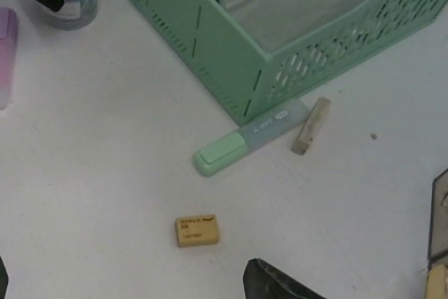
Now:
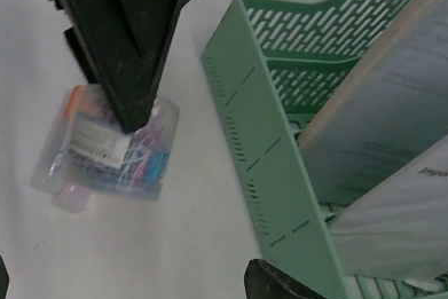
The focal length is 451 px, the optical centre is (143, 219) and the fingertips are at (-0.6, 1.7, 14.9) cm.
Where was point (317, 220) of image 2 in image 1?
[211, 5]
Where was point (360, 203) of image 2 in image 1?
out of view
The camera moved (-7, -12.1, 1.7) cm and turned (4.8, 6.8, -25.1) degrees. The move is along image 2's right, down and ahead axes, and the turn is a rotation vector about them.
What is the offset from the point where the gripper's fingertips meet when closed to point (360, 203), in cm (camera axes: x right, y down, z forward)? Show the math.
Match in image 1: out of view, so can't triangulate
Estimated depth ≈ 34.2 cm
Right of the camera ≈ 16.6 cm
Down from the camera ≈ -1.3 cm
Offset = (right, down, depth) − fingertips = (16.6, -1.3, 34.2) − (-0.6, 1.7, 14.9) = (17.2, -3.0, 19.3) cm
Would closing now pinch that exact spot? no
